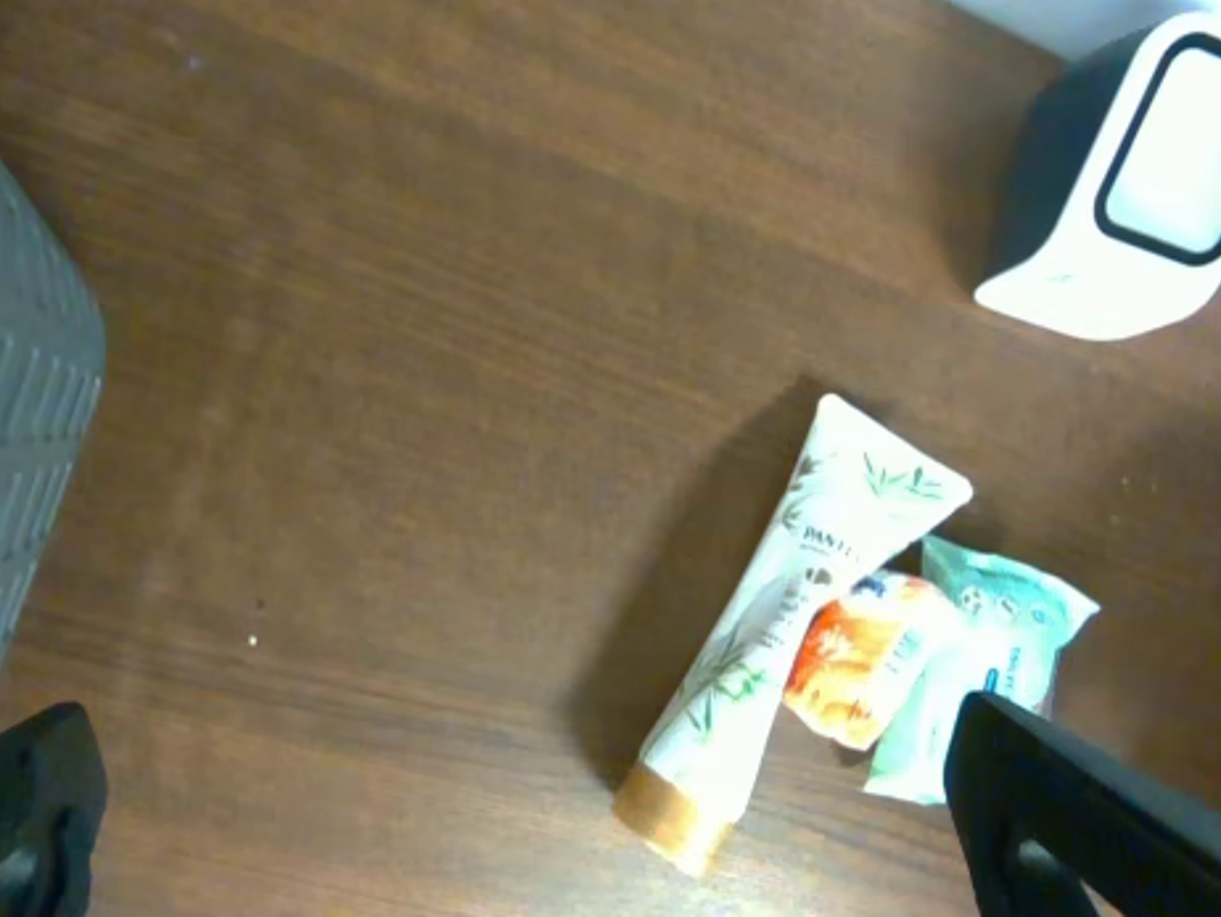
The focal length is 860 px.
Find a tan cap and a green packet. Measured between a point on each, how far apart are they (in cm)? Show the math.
Tan cap: at (683, 833), depth ≈ 35.1 cm
Green packet: at (1024, 609), depth ≈ 38.2 cm
Gap in the image plane ≈ 18.1 cm
Depth gap = 38.2 − 35.1 = 3.1 cm
Distance = √(gap in the image plane² + depth gap²) = √(18.1² + 3.1²) = 18.4 cm
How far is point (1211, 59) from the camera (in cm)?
35.4
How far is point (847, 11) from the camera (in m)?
0.420
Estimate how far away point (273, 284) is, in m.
0.364
